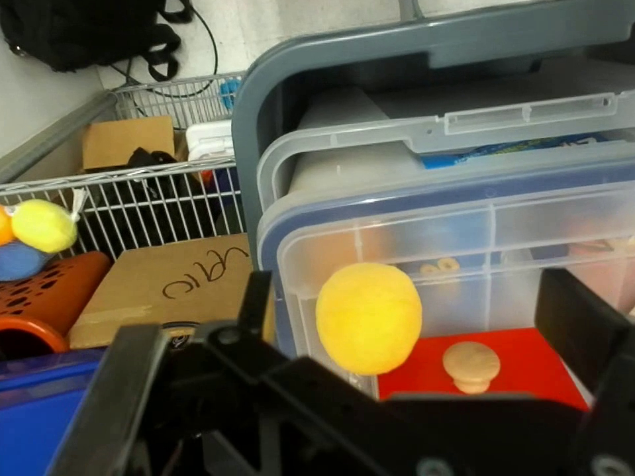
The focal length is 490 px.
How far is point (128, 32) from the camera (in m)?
1.079
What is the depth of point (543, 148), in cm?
33.7
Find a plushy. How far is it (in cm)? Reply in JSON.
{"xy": [368, 318], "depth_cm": 27.6}
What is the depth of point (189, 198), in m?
0.716
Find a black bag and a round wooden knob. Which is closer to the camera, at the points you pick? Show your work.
Black bag: at (91, 32), depth ~ 97.6 cm
Round wooden knob: at (472, 362), depth ~ 29.9 cm
Depths: 29.9 < 97.6
Closer to the camera: round wooden knob
